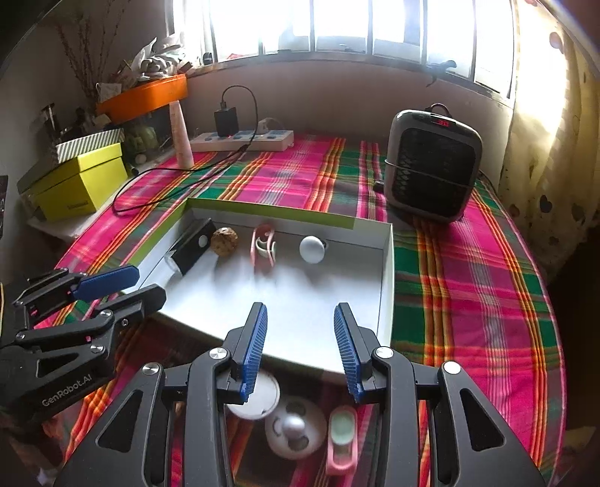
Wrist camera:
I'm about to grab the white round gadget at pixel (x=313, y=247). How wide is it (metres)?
Approximately 0.024 m
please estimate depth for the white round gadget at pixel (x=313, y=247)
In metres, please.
Approximately 0.211 m
